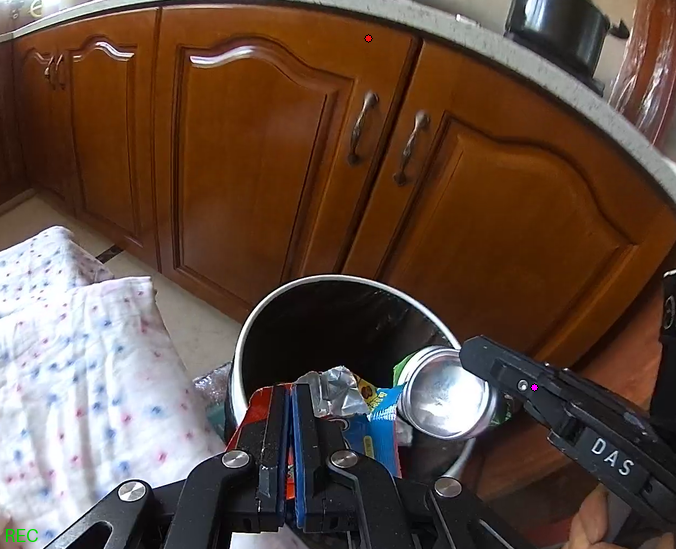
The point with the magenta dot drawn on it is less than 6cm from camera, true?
no
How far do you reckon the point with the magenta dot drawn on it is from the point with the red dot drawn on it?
distance from the point with the magenta dot drawn on it to the point with the red dot drawn on it is roughly 41.5cm
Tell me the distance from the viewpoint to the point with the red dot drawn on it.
The camera sees the point with the red dot drawn on it at a depth of 34.9cm.
